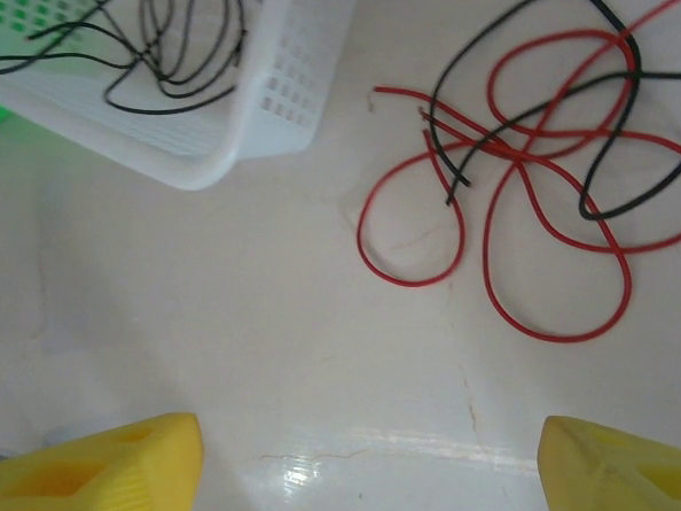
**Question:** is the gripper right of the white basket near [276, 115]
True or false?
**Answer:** True

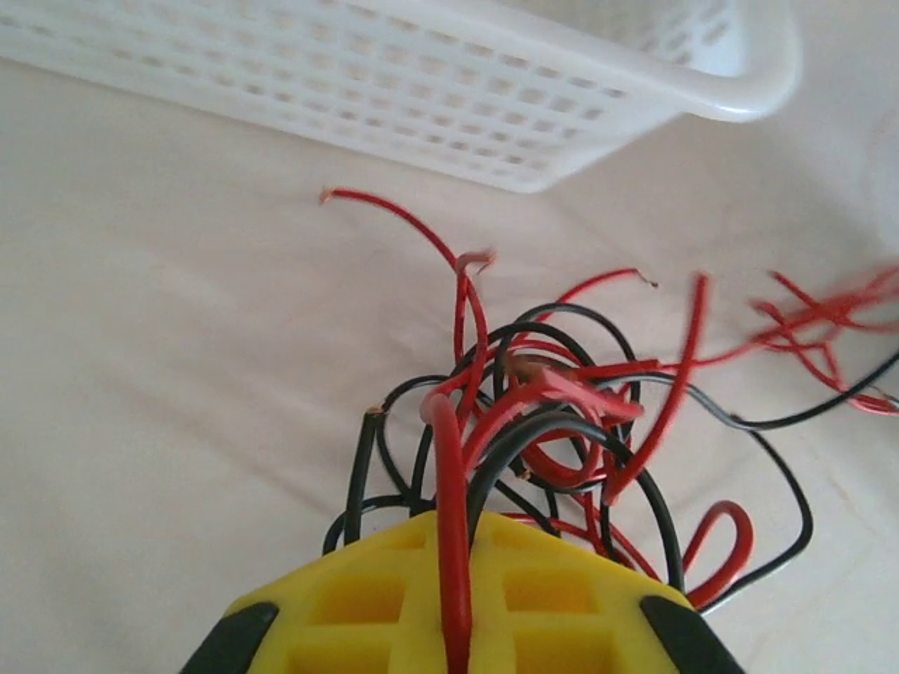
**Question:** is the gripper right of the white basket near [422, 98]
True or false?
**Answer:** True

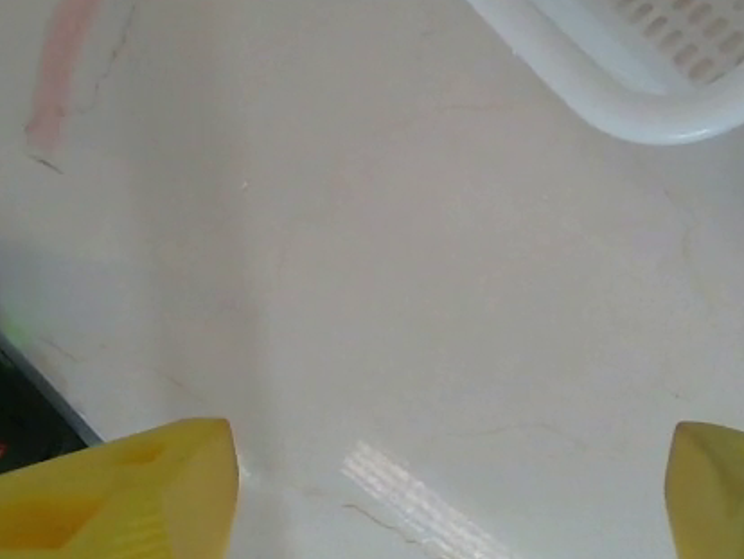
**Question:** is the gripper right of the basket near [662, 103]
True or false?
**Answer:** False

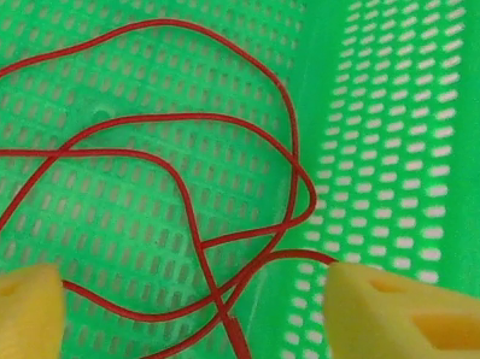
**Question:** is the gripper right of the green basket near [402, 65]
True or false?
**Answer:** False

